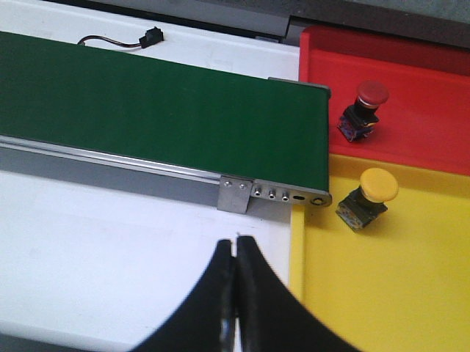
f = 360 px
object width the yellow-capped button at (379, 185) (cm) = 3.6
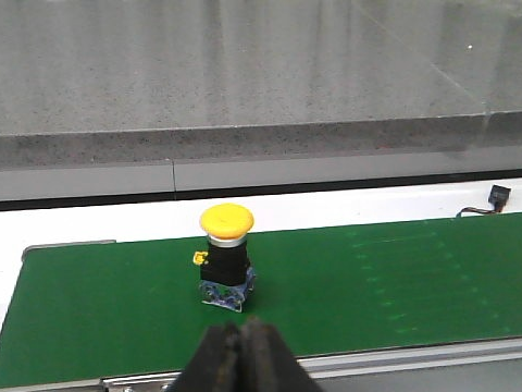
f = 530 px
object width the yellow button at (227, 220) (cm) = 3.7
